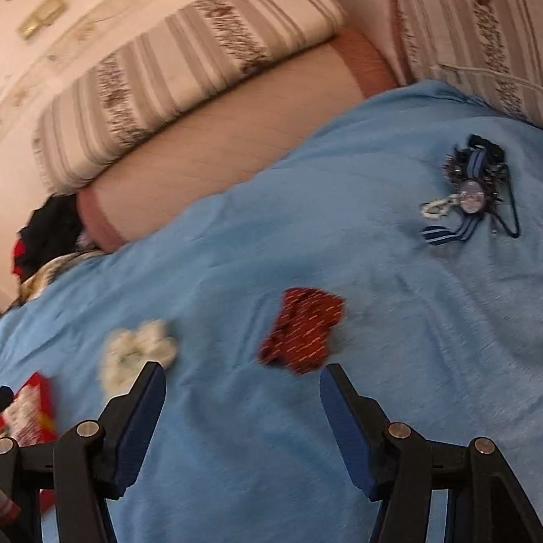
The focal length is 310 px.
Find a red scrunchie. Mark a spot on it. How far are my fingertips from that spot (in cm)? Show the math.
Where the fingertips would meet: pixel (244, 373), depth ≈ 12.9 cm
Red scrunchie: pixel (302, 330), depth ≈ 24.4 cm
Ahead = object depth - fingertip depth = 24.4 - 12.9 = 11.5 cm
Right of the fingertips ≈ 4.8 cm
Down from the fingertips ≈ -0.2 cm
Straight-line distance = √(ahead² + right² + down²) = √(11.5² + 4.8² + (-0.2)²) = 12.5 cm
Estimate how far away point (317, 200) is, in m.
0.401
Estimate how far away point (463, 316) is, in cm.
19.6
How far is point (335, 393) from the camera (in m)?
0.097
